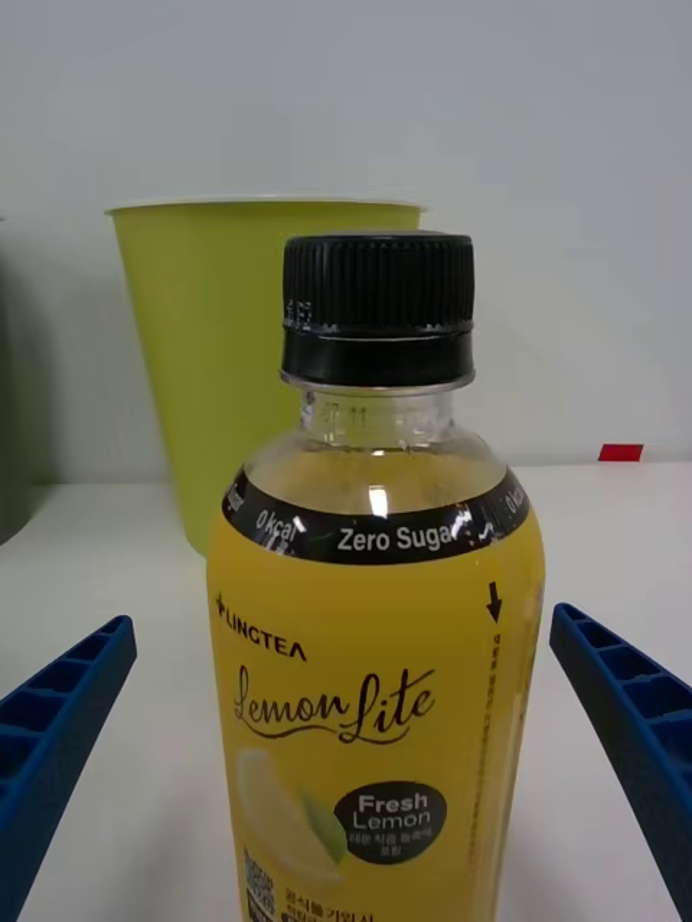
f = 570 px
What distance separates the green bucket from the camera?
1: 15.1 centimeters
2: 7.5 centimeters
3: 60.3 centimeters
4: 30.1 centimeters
4: 30.1 centimeters
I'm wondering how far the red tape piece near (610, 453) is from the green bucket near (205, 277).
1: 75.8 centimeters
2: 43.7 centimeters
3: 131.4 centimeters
2: 43.7 centimeters
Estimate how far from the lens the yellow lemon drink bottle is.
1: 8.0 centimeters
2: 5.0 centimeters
1: 8.0 centimeters
